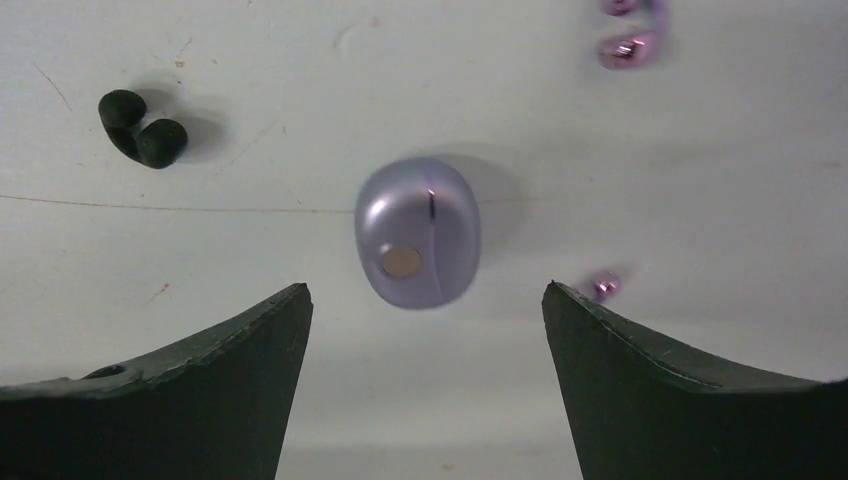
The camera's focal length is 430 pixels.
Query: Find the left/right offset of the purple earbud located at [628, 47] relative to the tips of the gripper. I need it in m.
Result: Right by 0.07 m.
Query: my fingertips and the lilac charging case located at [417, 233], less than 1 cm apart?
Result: No.
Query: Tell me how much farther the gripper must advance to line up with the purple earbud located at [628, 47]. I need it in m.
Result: 0.06 m.
